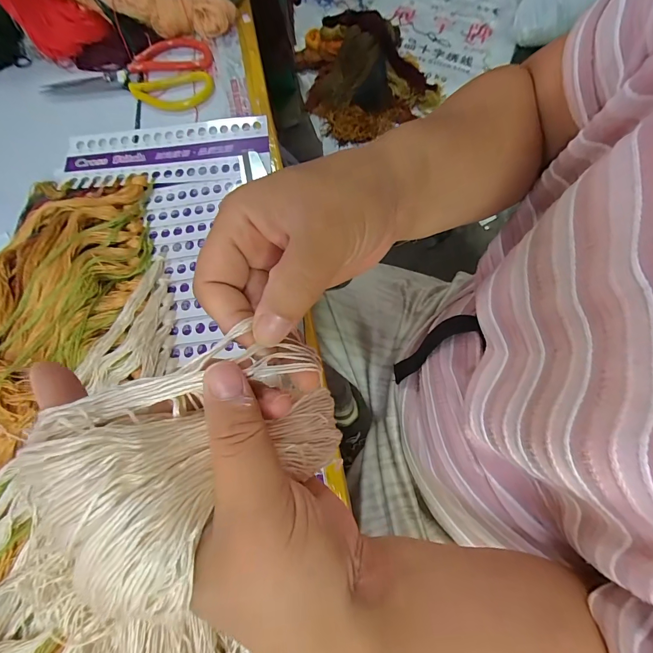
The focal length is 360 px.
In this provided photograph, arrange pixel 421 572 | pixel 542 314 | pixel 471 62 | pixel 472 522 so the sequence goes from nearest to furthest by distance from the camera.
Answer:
pixel 421 572, pixel 542 314, pixel 472 522, pixel 471 62

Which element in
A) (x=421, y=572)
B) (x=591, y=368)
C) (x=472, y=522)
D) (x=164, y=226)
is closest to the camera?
(x=421, y=572)

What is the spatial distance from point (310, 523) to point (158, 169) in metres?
0.431

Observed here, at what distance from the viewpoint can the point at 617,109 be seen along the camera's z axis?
207 mm

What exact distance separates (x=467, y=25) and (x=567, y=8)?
1.036 ft

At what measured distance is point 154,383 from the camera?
14.1 centimetres

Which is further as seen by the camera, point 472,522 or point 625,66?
point 472,522

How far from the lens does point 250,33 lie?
0.481 m

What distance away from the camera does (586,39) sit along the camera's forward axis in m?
0.222

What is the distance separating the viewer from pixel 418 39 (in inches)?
48.72

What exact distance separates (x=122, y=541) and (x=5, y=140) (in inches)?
23.04

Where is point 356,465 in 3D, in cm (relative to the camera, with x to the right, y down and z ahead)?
(4.0, 18.7, 48.1)

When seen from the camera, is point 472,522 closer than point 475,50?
Yes

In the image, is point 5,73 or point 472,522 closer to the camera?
point 472,522

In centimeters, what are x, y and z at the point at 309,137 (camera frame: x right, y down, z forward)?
(-5.4, -60.6, 114.9)

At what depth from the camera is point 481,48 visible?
122.8 cm

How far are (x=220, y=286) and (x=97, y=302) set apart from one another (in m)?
0.263

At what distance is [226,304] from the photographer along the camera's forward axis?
0.157 metres

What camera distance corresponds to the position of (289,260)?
14.7 centimetres

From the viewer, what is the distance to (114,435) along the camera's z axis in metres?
0.125

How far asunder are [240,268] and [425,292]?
14.85 inches

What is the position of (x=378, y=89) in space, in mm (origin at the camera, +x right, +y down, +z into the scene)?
(165, -752, 1135)

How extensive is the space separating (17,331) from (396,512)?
1.406 ft
